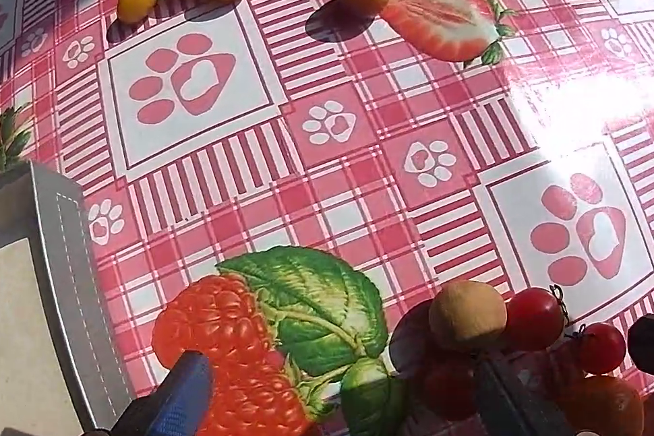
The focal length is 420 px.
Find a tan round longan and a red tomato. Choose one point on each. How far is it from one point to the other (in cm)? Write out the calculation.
Tan round longan: at (466, 315), depth ≈ 12.5 cm
Red tomato: at (533, 317), depth ≈ 12.9 cm
Gap across the image ≈ 2.6 cm
Depth gap = 12.9 - 12.5 = 0.4 cm
Distance = √(gap across the image² + depth gap²) = √(2.6² + 0.4²) = 2.6 cm
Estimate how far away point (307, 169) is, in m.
0.153
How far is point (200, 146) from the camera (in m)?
0.154
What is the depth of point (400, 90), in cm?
15.8
